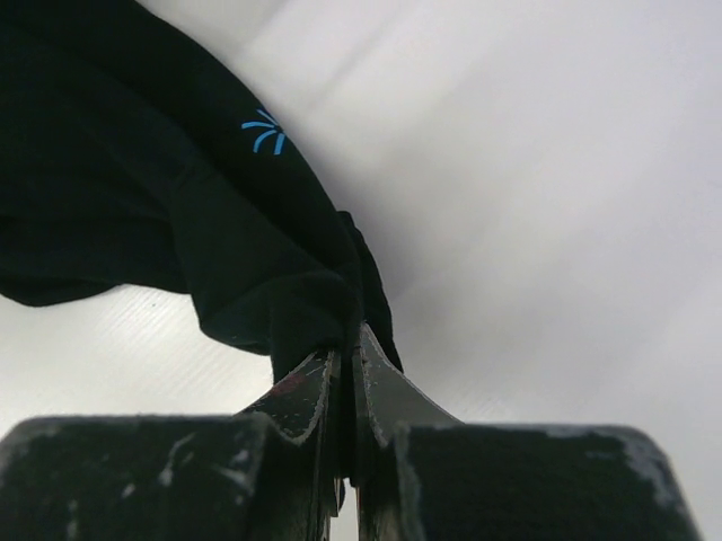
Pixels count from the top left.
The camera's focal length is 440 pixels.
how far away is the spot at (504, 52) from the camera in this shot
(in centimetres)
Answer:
30.4
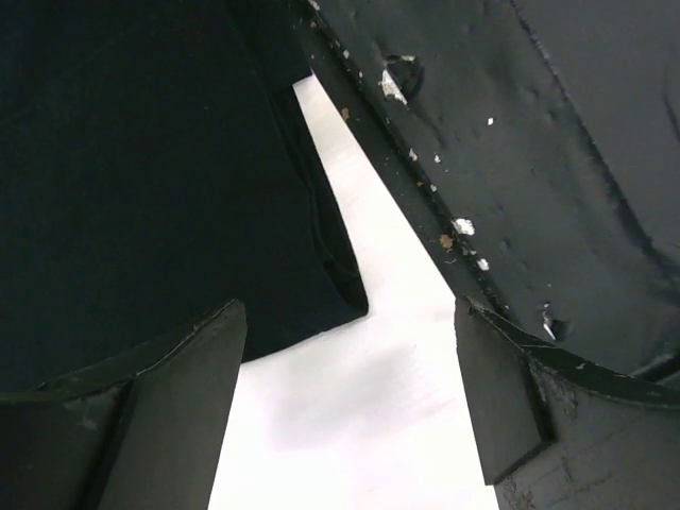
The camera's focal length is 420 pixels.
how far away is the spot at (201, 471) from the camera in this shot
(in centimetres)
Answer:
10.6
